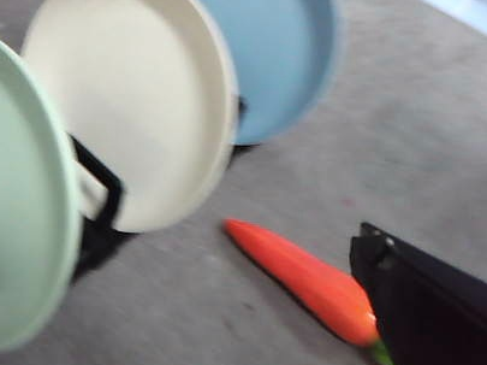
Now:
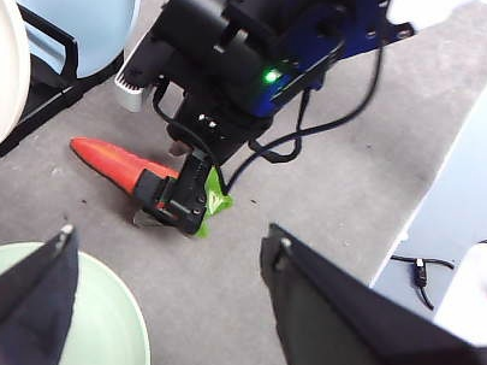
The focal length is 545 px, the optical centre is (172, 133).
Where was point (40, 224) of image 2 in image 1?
[201, 332]
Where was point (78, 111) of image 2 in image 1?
[228, 184]
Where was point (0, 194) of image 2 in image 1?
[146, 283]
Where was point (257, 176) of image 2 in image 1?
hidden
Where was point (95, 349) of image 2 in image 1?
out of view
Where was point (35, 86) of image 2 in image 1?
hidden
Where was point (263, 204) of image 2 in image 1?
hidden
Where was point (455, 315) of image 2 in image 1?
out of view
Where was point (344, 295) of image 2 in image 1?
on the gripper
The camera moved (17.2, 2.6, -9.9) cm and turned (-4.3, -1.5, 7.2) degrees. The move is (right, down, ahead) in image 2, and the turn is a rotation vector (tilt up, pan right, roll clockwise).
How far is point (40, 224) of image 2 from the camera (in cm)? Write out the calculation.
Match in image 1: (201, 332)
Lens distortion: small
Without the rotation = (201, 332) rotated by (4.3, 1.5, -7.2) degrees = (236, 281)
Parallax in x = 236 - 40 = 196 px
Pixels from centre = 236 - 172 = 64 px
Depth = (focal length · move right - pixels from centre · move ahead) / parallax = (545 · 17.2 - 64 · (-9.9)) / 196 = (9374 - (-633.6)) / 196 = 10007.6 / 196 = 51.1 cm
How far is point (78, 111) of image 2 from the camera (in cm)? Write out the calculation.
Match in image 1: (228, 184)
Lens distortion: small
Without the rotation = (228, 184) rotated by (4.3, 1.5, -7.2) degrees = (246, 135)
Parallax in x = 246 - 78 = 168 px
Pixels from centre = 246 - 172 = 74 px
Depth = (focal length · move right - pixels from centre · move ahead) / parallax = (545 · 17.2 - 74 · (-9.9)) / 168 = (9374 - (-732.6)) / 168 = 10106.6 / 168 = 60.2 cm
